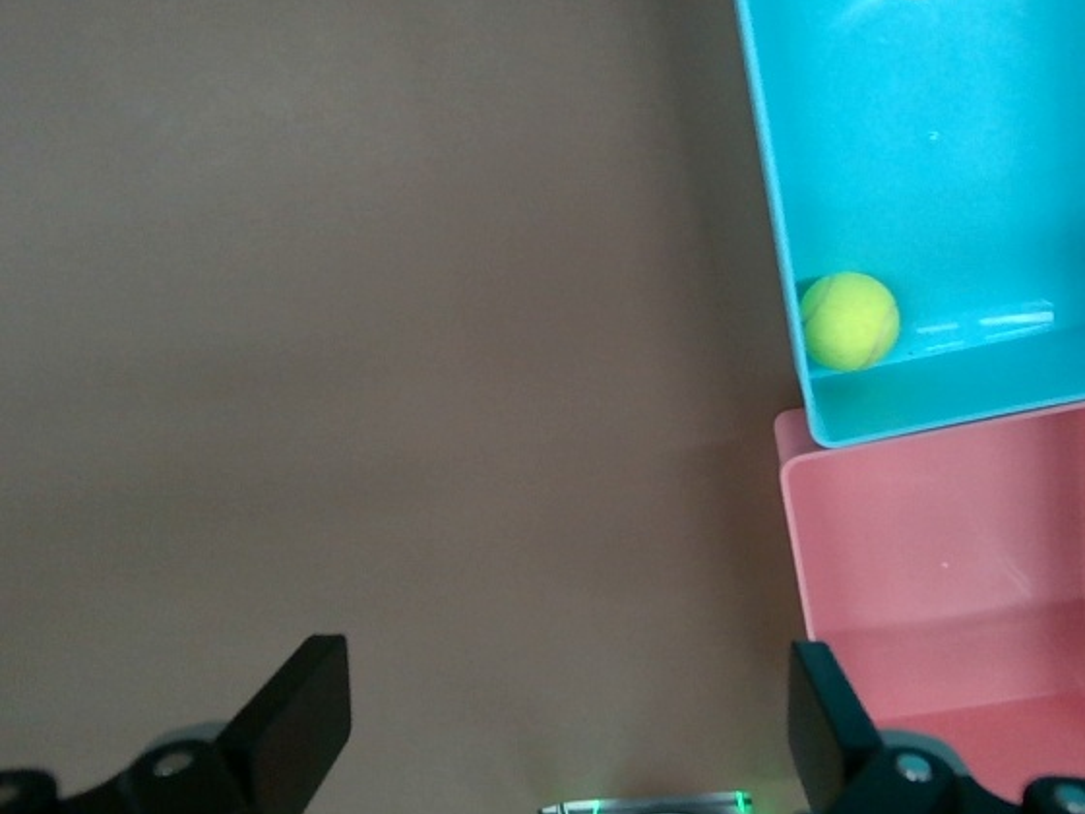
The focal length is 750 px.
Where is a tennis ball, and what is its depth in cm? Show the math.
Position in the image: (849, 314)
Edge pixels: (842, 274), (859, 368)
Span in pixels = sqrt((859 - 842)**2 + (368 - 274)**2) = 96 px
Actual span ~ 6.2 cm
Distance = focal length * actual span / span in pixels = 750 * 6.2 / 96 = 48.4 cm
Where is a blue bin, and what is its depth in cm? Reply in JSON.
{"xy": [992, 95], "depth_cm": 47.5}
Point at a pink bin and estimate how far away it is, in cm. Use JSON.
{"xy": [989, 566], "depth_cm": 58.6}
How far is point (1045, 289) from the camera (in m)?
0.512
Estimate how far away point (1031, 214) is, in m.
0.497
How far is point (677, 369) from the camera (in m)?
0.547
